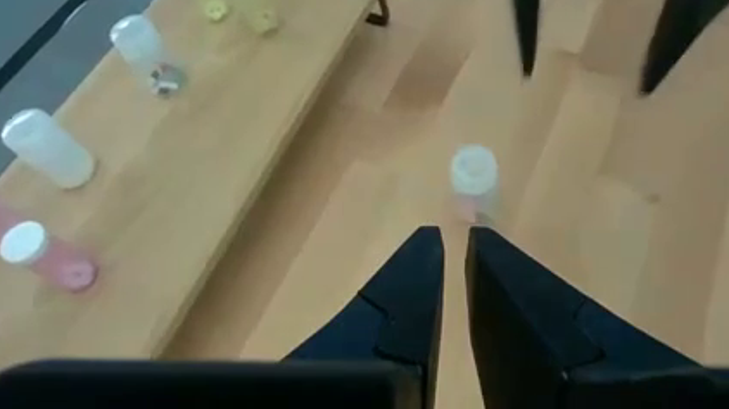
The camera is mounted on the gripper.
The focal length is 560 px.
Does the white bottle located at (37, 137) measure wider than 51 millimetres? nope
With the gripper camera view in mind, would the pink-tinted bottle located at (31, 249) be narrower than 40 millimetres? yep
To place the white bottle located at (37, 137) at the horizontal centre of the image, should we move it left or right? right
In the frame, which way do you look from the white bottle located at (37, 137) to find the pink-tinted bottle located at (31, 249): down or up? down
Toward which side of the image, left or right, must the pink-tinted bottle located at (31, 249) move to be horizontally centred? right
